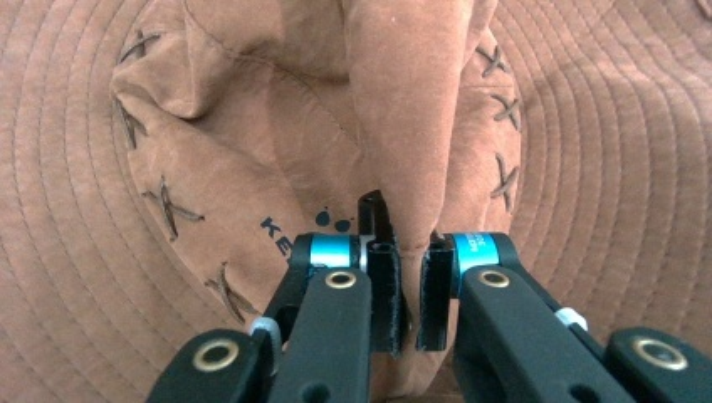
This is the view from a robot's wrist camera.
> How much distance separates the camera from the spot at (440, 284) in cm?
The photo places the spot at (440, 284) at a depth of 8.8 centimetres.
> Range to the spot at (511, 306) in cm?
The camera depth at the spot at (511, 306) is 6.4 centimetres.
> Which is farther from the spot the photo was taken from, the spot at (437, 289) or the spot at (197, 345)?
When the spot at (437, 289) and the spot at (197, 345) are compared by camera distance, the farther is the spot at (437, 289).
